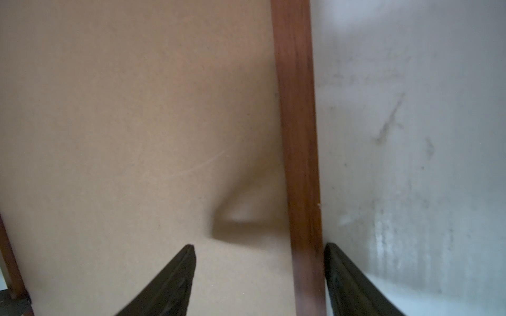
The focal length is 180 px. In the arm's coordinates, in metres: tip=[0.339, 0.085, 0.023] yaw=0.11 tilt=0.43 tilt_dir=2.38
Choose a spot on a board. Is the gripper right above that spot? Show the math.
Board: at (136, 109)
Going straight down, the gripper lands at: (263, 239)
Offset right in the image ≈ -0.081 m
Offset up in the image ≈ 0.073 m
Image right, in the arm's axes = (cos(yaw), sin(yaw)) = (cos(0.11), sin(0.11)) = (0.994, 0.110)
Image up, in the arm's axes = (-sin(yaw), cos(yaw)) = (-0.110, 0.994)
Move = offset right · image right + offset up · image up = -0.081 · (0.994, 0.110) + 0.073 · (-0.110, 0.994) = (-0.089, 0.064) m
Target = tip + move = (0.339, 0.085) + (-0.089, 0.064) = (0.250, 0.149) m
Length of the move = √((-0.089)² + 0.064²) = 0.110 m
Lined up (within 0.02 m)? 0.110 ≥ 0.02, so no
